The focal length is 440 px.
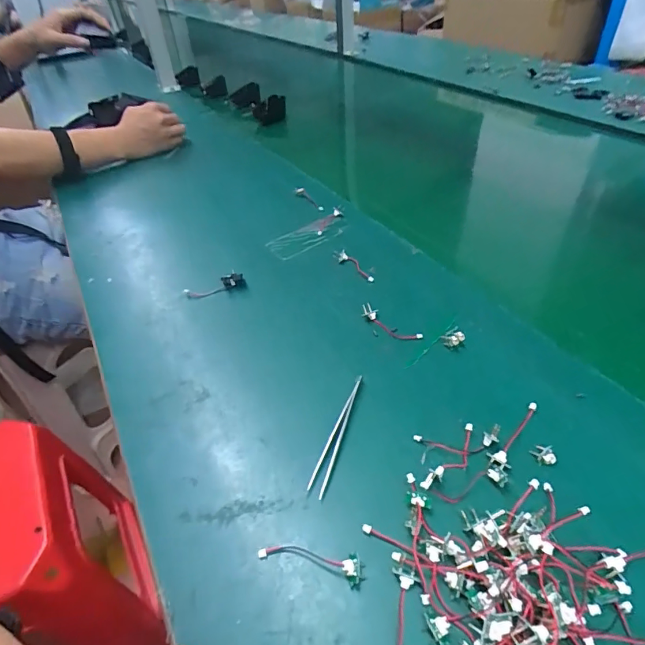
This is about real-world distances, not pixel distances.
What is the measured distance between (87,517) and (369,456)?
109.6 centimetres

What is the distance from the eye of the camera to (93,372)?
151.0cm

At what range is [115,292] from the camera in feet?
1.662

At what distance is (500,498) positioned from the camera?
27.9 cm

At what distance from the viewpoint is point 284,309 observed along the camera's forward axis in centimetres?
44.6

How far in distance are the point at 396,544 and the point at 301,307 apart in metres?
0.241

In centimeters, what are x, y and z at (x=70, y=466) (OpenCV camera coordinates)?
(-46.0, 26.3, 80.3)

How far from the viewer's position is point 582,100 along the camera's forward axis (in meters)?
1.037

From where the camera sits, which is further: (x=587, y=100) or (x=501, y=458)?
(x=587, y=100)

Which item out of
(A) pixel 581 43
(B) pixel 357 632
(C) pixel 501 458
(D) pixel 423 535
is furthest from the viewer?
(A) pixel 581 43

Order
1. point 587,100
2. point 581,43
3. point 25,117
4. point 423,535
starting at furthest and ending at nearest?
1. point 581,43
2. point 25,117
3. point 587,100
4. point 423,535

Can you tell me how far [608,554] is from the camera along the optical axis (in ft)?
0.813

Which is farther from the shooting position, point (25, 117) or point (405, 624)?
point (25, 117)

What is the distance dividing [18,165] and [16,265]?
0.786ft

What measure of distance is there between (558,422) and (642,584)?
107 millimetres

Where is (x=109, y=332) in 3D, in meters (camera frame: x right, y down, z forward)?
(-0.219, 0.010, 0.452)

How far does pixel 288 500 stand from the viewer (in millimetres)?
289

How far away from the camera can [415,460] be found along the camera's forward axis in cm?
30.2

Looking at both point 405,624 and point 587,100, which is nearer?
point 405,624

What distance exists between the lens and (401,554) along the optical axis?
10.14 inches

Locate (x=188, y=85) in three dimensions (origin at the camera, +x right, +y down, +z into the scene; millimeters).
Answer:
(-397, -702, 1300)

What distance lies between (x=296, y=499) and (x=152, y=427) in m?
0.136
